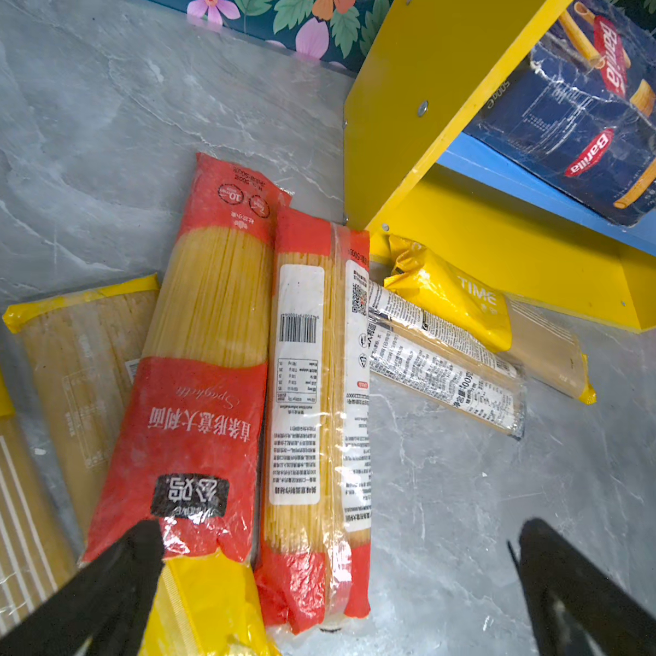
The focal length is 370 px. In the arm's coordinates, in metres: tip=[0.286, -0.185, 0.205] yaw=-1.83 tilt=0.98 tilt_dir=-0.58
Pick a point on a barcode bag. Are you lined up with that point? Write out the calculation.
Barcode bag: at (315, 538)
Going straight down, the gripper lands at: (235, 530)
Gap right in the picture ≈ 0.057 m
Gap up in the picture ≈ -0.005 m
Picture right, in the arm's axes = (cos(yaw), sin(yaw)) = (cos(-1.83), sin(-1.83)) = (-0.256, -0.967)
Picture up, in the arm's axes = (-sin(yaw), cos(yaw)) = (0.967, -0.256)
Move = gap right × picture right + gap up × picture up = 0.057 × (-0.256, -0.967) + (-0.005) × (0.967, -0.256) = (-0.019, -0.054) m
Target = tip + move = (0.286, -0.185) + (-0.019, -0.054) = (0.267, -0.239) m
Length of the move = √((-0.019)² + (-0.054)²) = 0.057 m
Lined up (within 0.02 m)? 0.057 ≥ 0.02, so no
